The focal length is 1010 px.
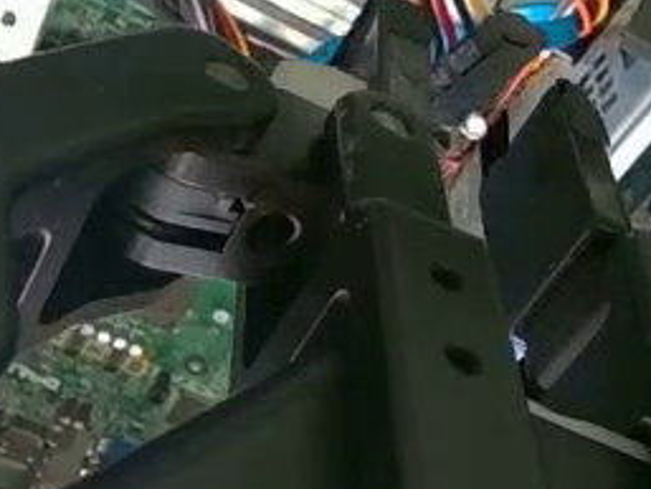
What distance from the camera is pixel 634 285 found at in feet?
0.37

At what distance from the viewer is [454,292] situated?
0.288 feet

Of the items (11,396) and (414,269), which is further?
(11,396)

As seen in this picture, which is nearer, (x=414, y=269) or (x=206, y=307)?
(x=414, y=269)

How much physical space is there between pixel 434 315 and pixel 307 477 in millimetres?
17

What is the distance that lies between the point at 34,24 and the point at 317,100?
0.280ft

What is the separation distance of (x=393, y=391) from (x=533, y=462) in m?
0.01

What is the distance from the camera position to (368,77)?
13.9 centimetres

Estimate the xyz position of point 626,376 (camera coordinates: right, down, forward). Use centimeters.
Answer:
(3.2, 1.4, 10.5)

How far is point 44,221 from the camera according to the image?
3.54 inches

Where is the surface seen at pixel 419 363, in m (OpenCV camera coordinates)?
(0.007, 0.009, 0.078)

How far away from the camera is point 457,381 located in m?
0.08

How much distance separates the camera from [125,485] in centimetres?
6.9

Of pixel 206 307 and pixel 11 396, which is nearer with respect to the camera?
pixel 206 307

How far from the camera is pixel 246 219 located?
0.11 metres

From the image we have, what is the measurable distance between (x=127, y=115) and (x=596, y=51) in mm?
174

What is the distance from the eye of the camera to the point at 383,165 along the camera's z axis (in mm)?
106

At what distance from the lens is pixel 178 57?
0.11 m

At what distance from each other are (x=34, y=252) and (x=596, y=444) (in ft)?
0.17

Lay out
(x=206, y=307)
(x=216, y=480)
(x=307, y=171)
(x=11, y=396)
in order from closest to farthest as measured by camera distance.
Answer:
(x=216, y=480) < (x=307, y=171) < (x=206, y=307) < (x=11, y=396)

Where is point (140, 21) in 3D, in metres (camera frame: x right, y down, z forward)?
(-0.063, -0.077, 0.344)

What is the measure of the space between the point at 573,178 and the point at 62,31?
0.857ft

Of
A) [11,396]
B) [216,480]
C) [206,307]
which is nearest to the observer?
[216,480]
